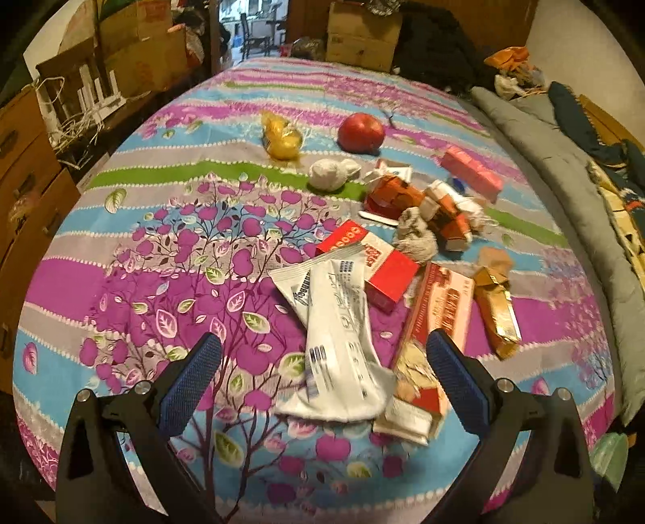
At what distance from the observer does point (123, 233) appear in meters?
0.23

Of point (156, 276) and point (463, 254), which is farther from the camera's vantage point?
point (463, 254)

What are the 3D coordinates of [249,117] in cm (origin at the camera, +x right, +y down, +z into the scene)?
(-14.9, -29.4, 40.7)

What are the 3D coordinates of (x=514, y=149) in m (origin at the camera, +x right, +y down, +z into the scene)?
(0.734, -0.449, 0.662)

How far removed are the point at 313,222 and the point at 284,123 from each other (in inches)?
7.33

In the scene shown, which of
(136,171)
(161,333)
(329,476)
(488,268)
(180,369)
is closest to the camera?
(180,369)

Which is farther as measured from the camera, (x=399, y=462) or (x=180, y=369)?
(x=399, y=462)

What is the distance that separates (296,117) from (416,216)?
0.35 metres

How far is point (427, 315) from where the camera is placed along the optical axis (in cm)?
19.5

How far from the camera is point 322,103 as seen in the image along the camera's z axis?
506 mm

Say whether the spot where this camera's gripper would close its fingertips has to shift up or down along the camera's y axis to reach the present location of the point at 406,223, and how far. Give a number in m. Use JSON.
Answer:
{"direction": "up", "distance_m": 0.080}

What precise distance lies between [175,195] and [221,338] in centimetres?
20.5

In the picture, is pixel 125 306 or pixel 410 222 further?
pixel 410 222

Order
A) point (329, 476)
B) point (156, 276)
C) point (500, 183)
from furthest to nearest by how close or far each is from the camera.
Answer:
point (500, 183), point (156, 276), point (329, 476)

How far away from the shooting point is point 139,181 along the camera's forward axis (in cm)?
27.7

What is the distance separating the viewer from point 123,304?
0.587 feet

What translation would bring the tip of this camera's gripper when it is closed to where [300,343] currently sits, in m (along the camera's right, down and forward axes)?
(-0.019, 0.028, 0.062)

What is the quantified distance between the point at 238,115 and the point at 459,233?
0.45 m

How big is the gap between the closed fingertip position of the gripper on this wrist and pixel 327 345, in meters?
0.03

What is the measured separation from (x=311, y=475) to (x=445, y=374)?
126 mm

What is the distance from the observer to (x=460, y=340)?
0.18 meters

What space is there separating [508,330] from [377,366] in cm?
15.8

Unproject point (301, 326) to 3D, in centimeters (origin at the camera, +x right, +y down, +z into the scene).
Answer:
(-2.0, 5.0, 20.1)

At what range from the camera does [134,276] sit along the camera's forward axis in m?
0.20

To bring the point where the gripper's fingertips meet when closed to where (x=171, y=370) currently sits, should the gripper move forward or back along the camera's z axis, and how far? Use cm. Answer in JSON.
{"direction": "back", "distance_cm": 5.6}

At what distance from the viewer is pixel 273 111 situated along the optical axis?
17.16 inches

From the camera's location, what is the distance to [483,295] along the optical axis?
233 mm
